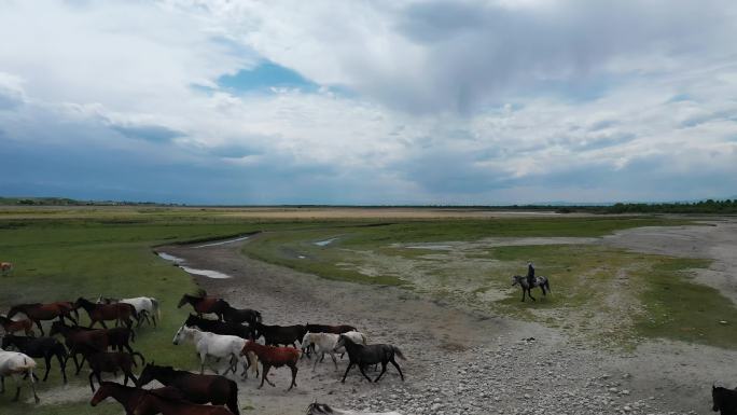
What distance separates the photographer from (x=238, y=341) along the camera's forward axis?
12820 millimetres

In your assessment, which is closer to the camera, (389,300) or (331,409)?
(331,409)

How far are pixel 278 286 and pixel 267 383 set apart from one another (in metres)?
14.4

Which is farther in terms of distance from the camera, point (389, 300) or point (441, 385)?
point (389, 300)

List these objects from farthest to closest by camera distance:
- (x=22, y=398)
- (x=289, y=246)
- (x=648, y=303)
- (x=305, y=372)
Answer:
(x=289, y=246), (x=648, y=303), (x=305, y=372), (x=22, y=398)

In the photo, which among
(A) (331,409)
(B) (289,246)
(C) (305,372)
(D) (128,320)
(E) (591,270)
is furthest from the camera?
(B) (289,246)

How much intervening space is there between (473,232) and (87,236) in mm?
47638

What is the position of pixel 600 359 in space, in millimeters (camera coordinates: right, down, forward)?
(6991, 4574, 13719)

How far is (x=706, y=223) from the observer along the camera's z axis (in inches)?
2918

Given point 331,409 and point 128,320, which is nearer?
point 331,409

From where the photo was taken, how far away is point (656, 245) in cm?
4562

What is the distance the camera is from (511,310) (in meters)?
20.0

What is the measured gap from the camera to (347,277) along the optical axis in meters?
28.7

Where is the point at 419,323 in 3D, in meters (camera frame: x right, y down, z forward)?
(2.08, 4.72, 18.48)

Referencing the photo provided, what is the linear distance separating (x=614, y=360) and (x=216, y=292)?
19.6 meters

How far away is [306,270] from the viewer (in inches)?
1250

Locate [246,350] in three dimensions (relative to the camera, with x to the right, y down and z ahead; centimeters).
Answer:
(-336, 394, 1252)

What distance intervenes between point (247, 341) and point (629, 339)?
41.5ft

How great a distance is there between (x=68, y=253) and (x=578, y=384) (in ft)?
128

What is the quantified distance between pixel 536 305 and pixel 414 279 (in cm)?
867

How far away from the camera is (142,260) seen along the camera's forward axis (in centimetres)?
3447

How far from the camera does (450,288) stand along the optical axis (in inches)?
988

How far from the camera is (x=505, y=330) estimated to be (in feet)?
56.4
